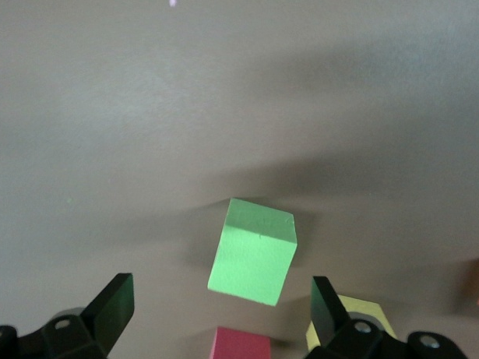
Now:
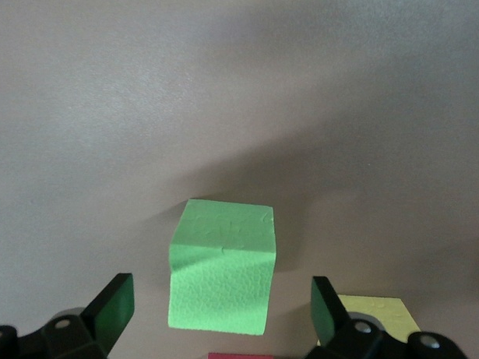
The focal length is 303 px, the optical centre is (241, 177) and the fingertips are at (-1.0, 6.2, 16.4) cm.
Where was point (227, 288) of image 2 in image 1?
[257, 265]
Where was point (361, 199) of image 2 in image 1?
[360, 218]
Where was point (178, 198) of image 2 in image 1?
[218, 196]
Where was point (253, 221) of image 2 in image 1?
[280, 221]
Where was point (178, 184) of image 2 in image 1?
[218, 185]
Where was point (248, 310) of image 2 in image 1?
[268, 283]
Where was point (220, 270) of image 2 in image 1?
[255, 250]
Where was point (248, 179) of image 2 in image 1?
[277, 190]
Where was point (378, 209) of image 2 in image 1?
[373, 228]
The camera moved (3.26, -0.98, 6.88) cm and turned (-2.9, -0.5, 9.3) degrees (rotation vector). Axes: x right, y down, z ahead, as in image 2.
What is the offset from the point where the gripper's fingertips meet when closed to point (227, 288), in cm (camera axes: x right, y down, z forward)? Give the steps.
In image 1: (257, 265)
Lens distortion: small
Without the rotation = (257, 265) rotated by (2.9, 0.5, -9.3) degrees = (272, 245)
Shift in x = 272 - 227 = 45 px
Pixels from centre = 272 - 241 = 31 px
Depth = (focal length × move right - pixels from centre × move ahead) / shift = (303 × 3.26 - 31 × 6.88) / 45 = (987.78 - 213.28) / 45 = 774.5 / 45 = 17.2 cm
Right of the camera = (x - centre x) × depth / focal length = (227 - 241) × 17.2 / 303 = -0.8 cm
Down from the camera = (y - centre y) × depth / focal length = (288 - 177) × 17.2 / 303 = 6.3 cm
From the fingertips = (right, down, depth) - fingertips = (-0.8, 6.3, 17.2) - (-1.0, 6.2, 16.4) = (0.2, 0.1, 0.8) cm
Would closing now pinch that exact spot? maybe
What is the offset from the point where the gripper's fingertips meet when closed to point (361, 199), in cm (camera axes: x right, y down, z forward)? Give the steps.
In image 1: (360, 218)
Lens distortion: small
Without the rotation = (360, 218) rotated by (2.9, 0.5, -9.3) degrees = (366, 183)
Shift in y = 183 - 199 = -16 px
Pixels from centre = 183 - 177 = 6 px
Depth = (focal length × move down - pixels from centre × move ahead) / shift = (303 × (-0.98) - 6 × 6.88) / (-16) = (-296.94 - 41.28) / (-16) = -338.22 / (-16) = 21.1 cm
Right of the camera = (x - centre x) × depth / focal length = (361 - 241) × 21.1 / 303 = 8.4 cm
Down from the camera = (y - centre y) × depth / focal length = (199 - 177) × 21.1 / 303 = 1.5 cm
From the fingertips = (right, down, depth) - fingertips = (8.4, 1.5, 21.1) - (-1.0, 6.2, 16.4) = (9.4, -4.7, 4.7) cm
Would closing now pinch that exact spot? no
